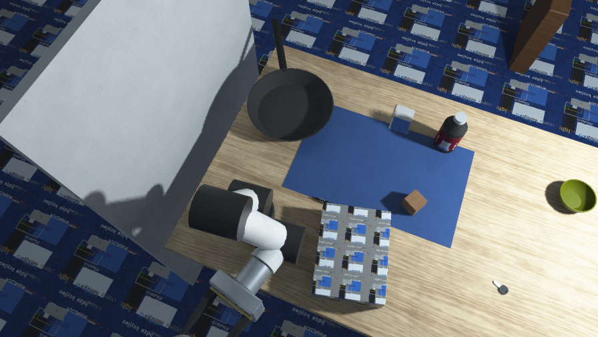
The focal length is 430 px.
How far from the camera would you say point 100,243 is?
1784 millimetres

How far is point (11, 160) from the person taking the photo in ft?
6.382

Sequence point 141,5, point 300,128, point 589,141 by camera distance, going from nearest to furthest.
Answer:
point 141,5, point 300,128, point 589,141

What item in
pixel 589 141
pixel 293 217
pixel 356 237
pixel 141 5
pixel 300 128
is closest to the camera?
pixel 141 5

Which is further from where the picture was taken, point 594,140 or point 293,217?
point 594,140

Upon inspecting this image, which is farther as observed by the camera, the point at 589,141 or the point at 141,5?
the point at 589,141

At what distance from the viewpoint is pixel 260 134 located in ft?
3.953

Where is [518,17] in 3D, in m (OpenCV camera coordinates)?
(1.165, -0.800, 2.291)

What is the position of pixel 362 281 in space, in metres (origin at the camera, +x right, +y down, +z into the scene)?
(0.142, 0.256, 0.974)

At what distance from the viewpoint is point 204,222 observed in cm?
77.9

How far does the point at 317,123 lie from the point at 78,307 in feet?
3.997

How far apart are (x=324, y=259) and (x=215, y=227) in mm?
320

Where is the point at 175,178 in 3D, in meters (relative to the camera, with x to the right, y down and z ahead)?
(-0.345, 0.027, 1.203)

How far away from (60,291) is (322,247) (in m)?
1.252

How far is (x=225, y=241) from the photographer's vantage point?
1076 millimetres

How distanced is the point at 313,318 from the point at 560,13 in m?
1.595

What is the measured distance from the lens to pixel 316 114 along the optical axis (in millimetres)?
1224

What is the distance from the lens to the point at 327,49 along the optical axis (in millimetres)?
2205

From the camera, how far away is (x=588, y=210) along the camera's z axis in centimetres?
107.3

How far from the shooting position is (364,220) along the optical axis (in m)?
1.035

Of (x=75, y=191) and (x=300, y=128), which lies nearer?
(x=75, y=191)

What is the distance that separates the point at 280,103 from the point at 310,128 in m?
0.117

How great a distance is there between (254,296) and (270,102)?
0.577 meters
